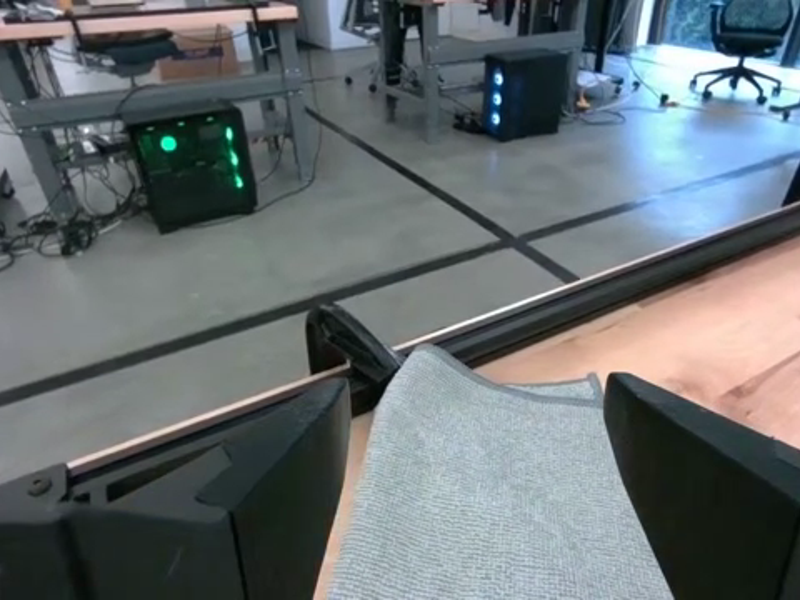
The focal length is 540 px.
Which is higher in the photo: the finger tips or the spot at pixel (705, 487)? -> The finger tips
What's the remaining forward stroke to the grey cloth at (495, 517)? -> About 9.0 cm
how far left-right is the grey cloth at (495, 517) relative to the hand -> 2.0 cm to the right
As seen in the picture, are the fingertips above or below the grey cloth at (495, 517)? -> Above
